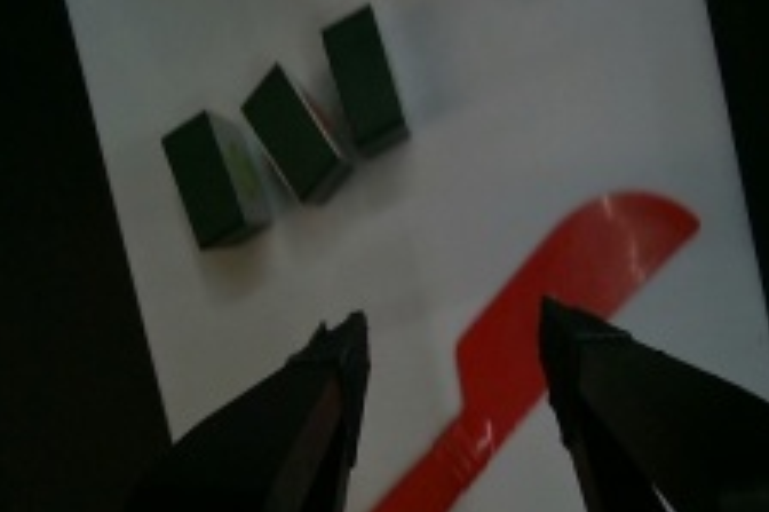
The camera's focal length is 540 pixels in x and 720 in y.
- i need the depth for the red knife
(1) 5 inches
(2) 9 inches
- (2)
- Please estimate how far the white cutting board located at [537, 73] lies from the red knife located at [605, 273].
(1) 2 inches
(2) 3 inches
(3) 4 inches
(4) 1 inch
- (2)
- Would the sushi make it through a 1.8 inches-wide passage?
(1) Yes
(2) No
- (1)
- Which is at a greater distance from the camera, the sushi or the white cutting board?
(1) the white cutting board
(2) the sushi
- (1)
